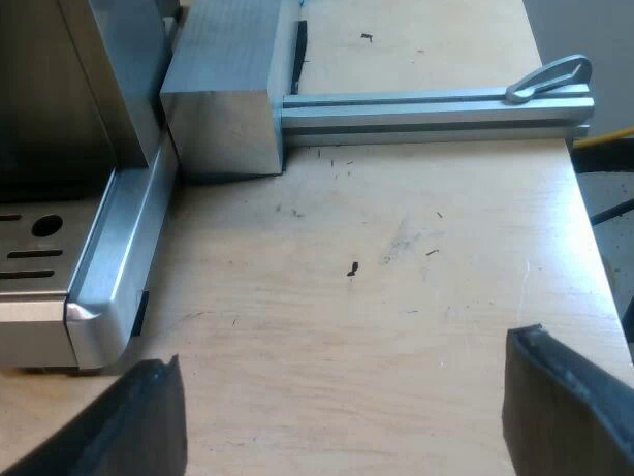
<question>In terms of distance from the camera, does point (443, 405) exceed point (113, 167)? (yes/no)</question>
<answer>no</answer>
<question>Of the two, point (620, 57) and point (121, 216), which is closest to the camera?</question>
<answer>point (121, 216)</answer>
<question>From where the camera sits, does point (617, 117) lie nearer than point (294, 274)? (yes/no)</question>
<answer>no</answer>
<question>How far from the camera would you say point (395, 304) is? Use cm. Roughly is fine. Say it as you would aloud.</question>
<answer>forty-one centimetres</answer>
